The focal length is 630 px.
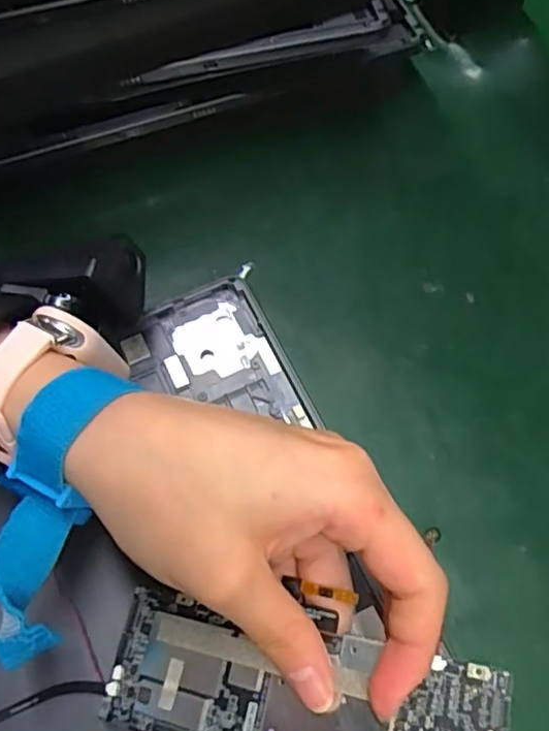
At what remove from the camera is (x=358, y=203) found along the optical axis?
334 mm

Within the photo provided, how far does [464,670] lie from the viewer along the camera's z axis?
0.590 feet

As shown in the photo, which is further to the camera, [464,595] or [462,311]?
[462,311]

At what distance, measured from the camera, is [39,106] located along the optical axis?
0.949 feet

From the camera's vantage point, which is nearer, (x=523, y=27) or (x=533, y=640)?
(x=533, y=640)

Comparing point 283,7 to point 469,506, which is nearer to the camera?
point 469,506

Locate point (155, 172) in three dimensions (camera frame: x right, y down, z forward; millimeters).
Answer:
(-66, -105, 352)

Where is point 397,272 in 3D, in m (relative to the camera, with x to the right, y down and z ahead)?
(0.061, -0.045, 0.317)

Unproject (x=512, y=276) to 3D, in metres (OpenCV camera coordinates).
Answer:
(0.117, -0.043, 0.316)

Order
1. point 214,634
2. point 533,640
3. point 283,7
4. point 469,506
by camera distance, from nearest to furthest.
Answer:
1. point 214,634
2. point 533,640
3. point 469,506
4. point 283,7

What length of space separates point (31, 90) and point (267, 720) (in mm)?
265

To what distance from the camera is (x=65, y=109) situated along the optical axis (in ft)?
0.97

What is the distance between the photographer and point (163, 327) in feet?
0.94

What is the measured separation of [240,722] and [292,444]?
0.09 m

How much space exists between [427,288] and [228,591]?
0.643 feet

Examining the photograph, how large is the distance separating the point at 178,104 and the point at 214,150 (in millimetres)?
36

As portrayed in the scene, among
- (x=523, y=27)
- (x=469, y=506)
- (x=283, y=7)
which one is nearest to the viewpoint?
(x=469, y=506)

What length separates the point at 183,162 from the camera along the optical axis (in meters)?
0.35

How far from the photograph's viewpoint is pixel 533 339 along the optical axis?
0.30 m

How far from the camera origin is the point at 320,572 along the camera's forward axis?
7.99 inches

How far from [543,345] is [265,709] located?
0.20 m

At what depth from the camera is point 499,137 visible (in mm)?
354

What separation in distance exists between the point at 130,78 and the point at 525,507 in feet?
0.84
